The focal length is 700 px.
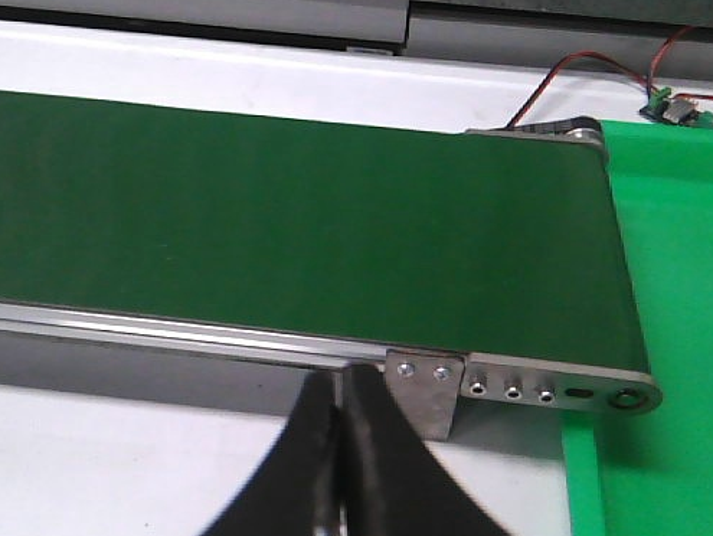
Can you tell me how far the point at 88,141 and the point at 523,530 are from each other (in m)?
0.28

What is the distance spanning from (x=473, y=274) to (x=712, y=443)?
0.14 m

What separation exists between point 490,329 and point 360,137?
0.430 feet

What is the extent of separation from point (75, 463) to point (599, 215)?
273 millimetres

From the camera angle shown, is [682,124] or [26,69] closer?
[682,124]

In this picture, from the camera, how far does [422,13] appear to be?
0.50 metres

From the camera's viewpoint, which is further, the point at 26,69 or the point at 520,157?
the point at 26,69

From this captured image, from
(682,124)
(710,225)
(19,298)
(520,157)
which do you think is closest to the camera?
(19,298)

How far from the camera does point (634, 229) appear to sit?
0.42 meters

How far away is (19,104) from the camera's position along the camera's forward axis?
379 mm

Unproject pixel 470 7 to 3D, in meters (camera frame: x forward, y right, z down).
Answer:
(0.502, 0.082, -0.187)

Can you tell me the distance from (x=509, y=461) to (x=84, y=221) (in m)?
0.23

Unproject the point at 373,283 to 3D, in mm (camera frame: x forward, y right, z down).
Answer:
(313, 8, 7)

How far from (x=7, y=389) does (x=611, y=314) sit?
28.8 centimetres

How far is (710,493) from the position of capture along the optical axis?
32.2 cm

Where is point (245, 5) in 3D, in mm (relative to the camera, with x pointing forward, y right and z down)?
(511, -82, -194)

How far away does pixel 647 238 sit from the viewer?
1.368ft

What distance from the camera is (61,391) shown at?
13.91 inches

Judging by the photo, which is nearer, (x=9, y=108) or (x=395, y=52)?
(x=9, y=108)

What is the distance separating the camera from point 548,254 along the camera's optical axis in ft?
1.07

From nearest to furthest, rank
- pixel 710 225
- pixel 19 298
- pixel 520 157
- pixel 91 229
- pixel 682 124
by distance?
1. pixel 19 298
2. pixel 91 229
3. pixel 520 157
4. pixel 710 225
5. pixel 682 124

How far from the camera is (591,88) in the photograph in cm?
50.3

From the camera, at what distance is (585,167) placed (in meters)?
0.36
